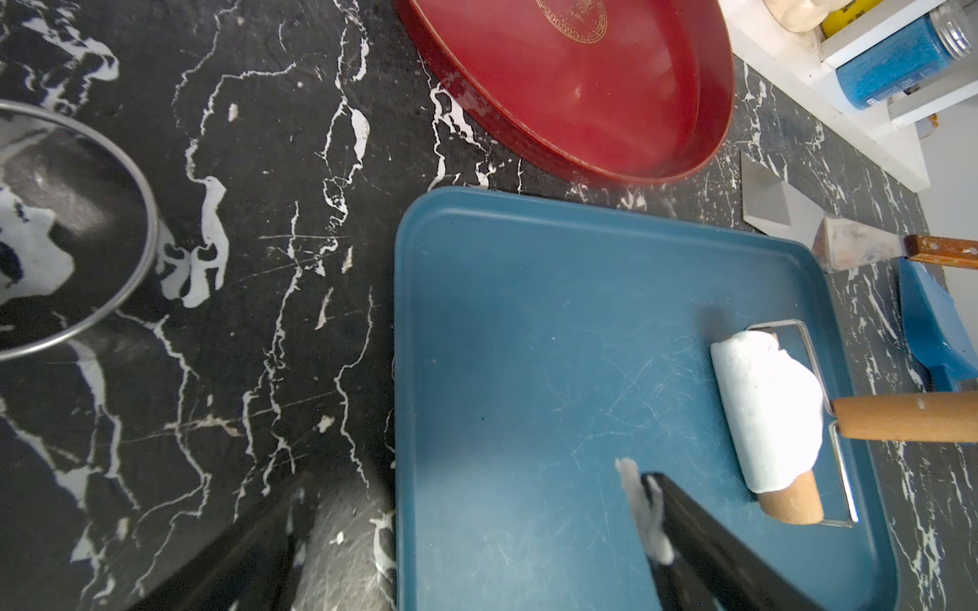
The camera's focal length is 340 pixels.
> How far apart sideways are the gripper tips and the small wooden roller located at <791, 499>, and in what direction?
Right by 19.4 cm
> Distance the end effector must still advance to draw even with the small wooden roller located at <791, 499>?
~7.3 cm
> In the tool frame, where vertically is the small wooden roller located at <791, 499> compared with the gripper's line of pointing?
Down by 11.2 cm
